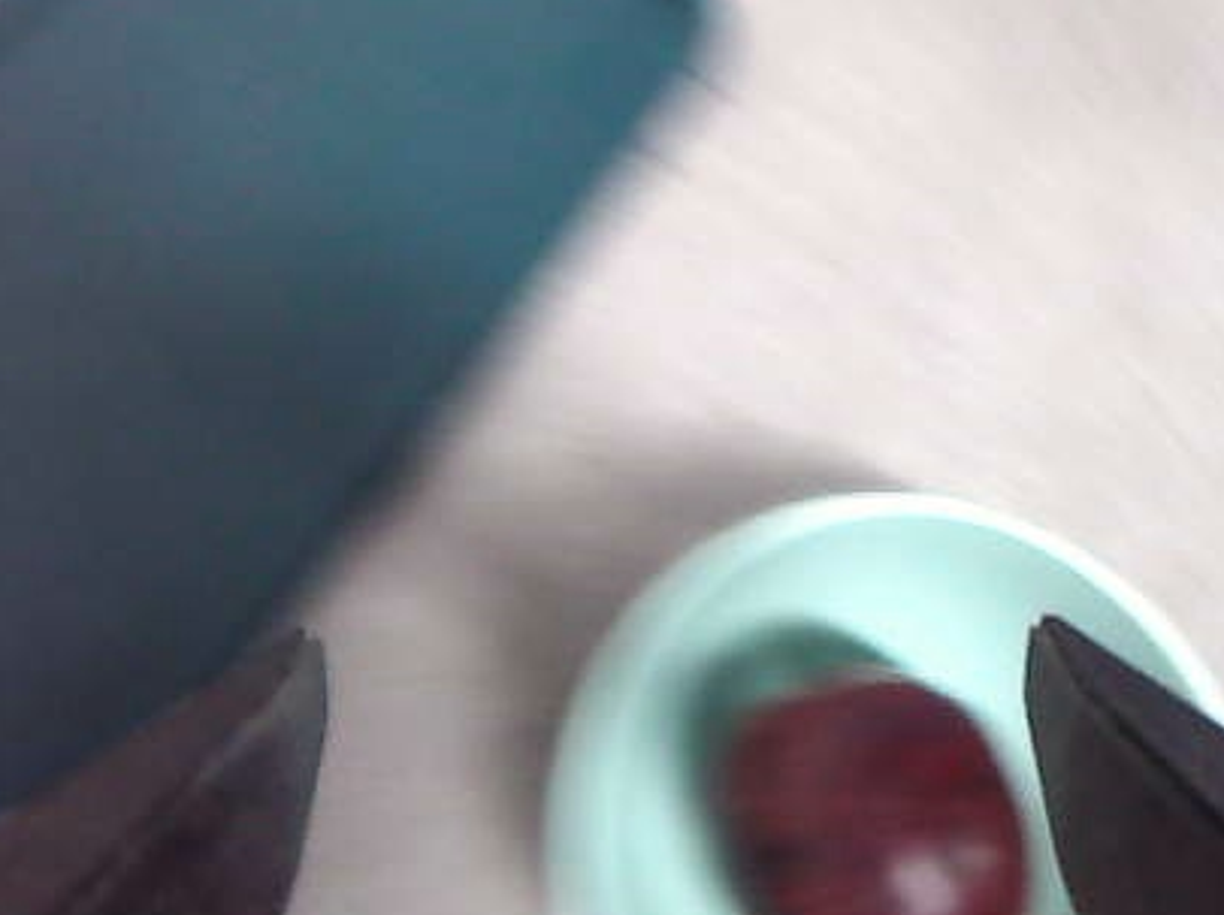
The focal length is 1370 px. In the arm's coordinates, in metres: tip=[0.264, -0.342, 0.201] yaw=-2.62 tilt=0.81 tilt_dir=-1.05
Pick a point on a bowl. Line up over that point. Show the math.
Bowl: pixel (633, 816)
Going straight down, the gripper lands at: (690, 852)
Error right in the picture ≈ -0.011 m
Error up in the picture ≈ 0.006 m
Picture right, in the arm's axes = (cos(yaw), sin(yaw)) = (cos(-2.62), sin(-2.62)) = (-0.867, -0.498)
Picture up, in the arm's axes = (-sin(yaw), cos(yaw)) = (0.498, -0.867)
Move = error right × picture right + error up × picture up = -0.011 × (-0.867, -0.498) + 0.006 × (0.498, -0.867) = (0.013, 0.000) m
Goal = tip + move = (0.264, -0.342) + (0.013, 0.000) = (0.277, -0.342) m
Distance to move = √(0.013² + 0.000²) = 0.013 m
Lined up before moving (within 0.02 m)? 0.013 < 0.02, so yes
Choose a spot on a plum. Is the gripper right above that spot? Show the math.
Plum: pixel (877, 841)
Going straight down, the gripper lands at: (690, 852)
Error right in the picture ≈ 0.032 m
Error up in the picture ≈ -0.003 m
Picture right, in the arm's axes = (cos(yaw), sin(yaw)) = (cos(-2.62), sin(-2.62)) = (-0.867, -0.498)
Picture up, in the arm's axes = (-sin(yaw), cos(yaw)) = (0.498, -0.867)
Move = error right × picture right + error up × picture up = 0.032 × (-0.867, -0.498) + (-0.003) × (0.498, -0.867) = (-0.029, -0.013) m
Goal = tip + move = (0.264, -0.342) + (-0.029, -0.013) = (0.235, -0.355) m
Distance to move = √((-0.029)² + (-0.013)²) = 0.032 m
Lined up (within 0.02 m)? 0.032 ≥ 0.02, so no
